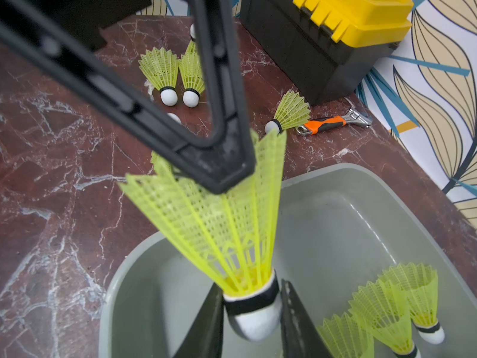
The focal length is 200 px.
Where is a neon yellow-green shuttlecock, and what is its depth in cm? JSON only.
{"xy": [227, 226], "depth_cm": 7.3}
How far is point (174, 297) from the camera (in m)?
0.215
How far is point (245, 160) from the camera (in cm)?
6.0
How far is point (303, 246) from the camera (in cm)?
27.6
